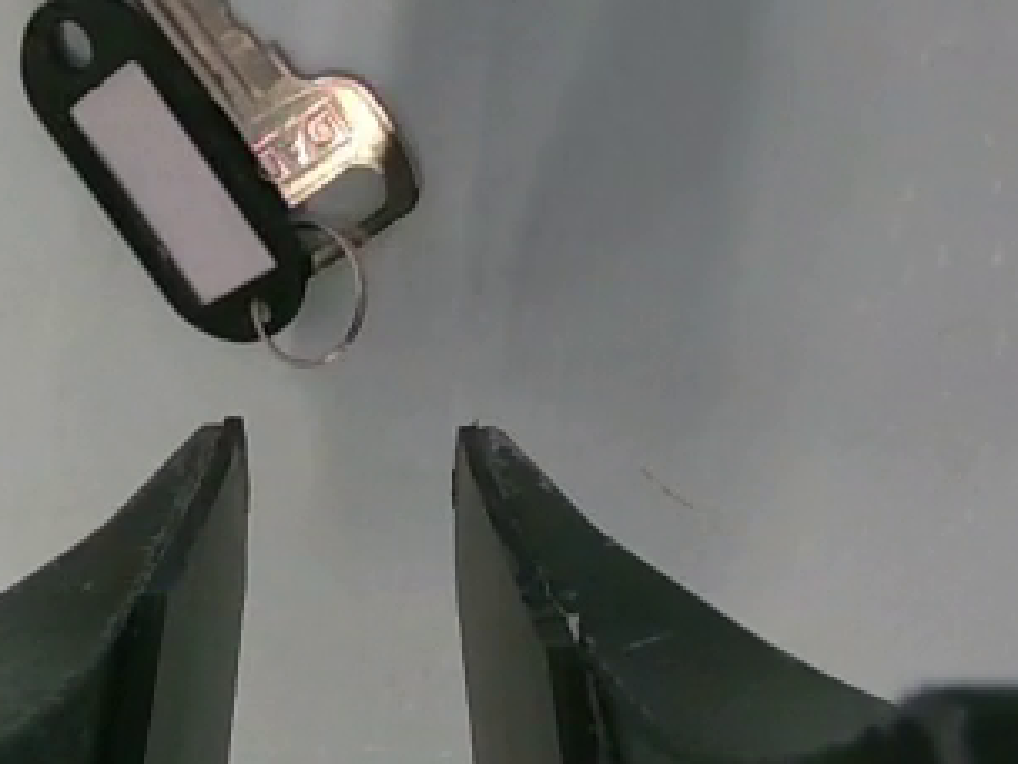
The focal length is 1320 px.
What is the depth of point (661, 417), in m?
0.159
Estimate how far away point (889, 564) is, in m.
0.158
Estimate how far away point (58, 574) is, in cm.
10.0
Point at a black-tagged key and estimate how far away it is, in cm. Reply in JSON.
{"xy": [162, 159], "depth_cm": 16.3}
